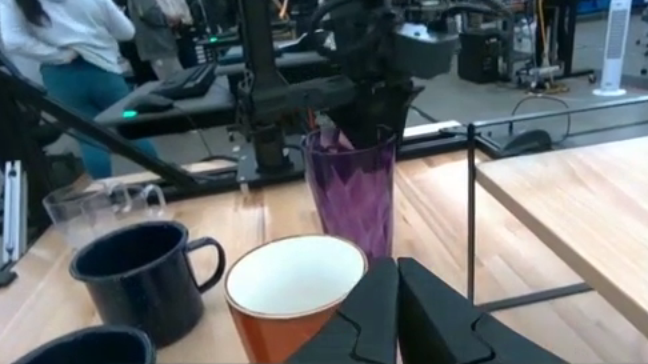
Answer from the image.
If I'm looking through this camera, how far away is the spot at pixel 499,34? In cm, please. -> It's about 415.4 cm away.
For this image, determine the depth of the spot at pixel 207,111. In cm, please. -> Roughly 111.0 cm.
camera to the spot at pixel 159,92 distance pls
In cm, please. -> 123.5 cm or so.
Which would the camera see as farther away: the spot at pixel 4,82 or the spot at pixel 292,284? -> My answer is the spot at pixel 4,82.
Give me the range from the camera to the spot at pixel 375,156. In cm, please. -> I'd say 39.3 cm.
The spot at pixel 614,44 closer than 170 cm to the lens? (Y/N) -> N
Can you estimate how far the spot at pixel 159,92 is from the spot at pixel 4,82? In cm, please. -> Best guess: 59.0 cm.
